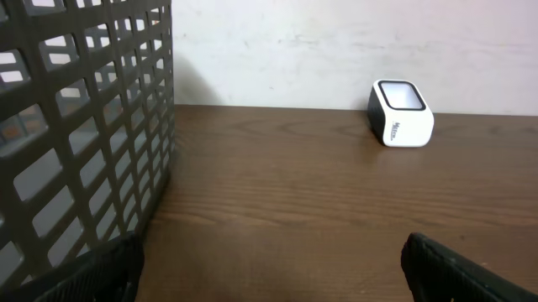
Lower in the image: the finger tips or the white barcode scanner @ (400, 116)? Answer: The finger tips
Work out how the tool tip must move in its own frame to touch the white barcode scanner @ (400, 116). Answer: Right: 22.2 cm, then down: 7.8 cm, then forward: 37.6 cm
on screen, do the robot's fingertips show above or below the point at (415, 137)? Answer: Below
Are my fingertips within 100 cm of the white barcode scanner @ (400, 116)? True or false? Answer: True
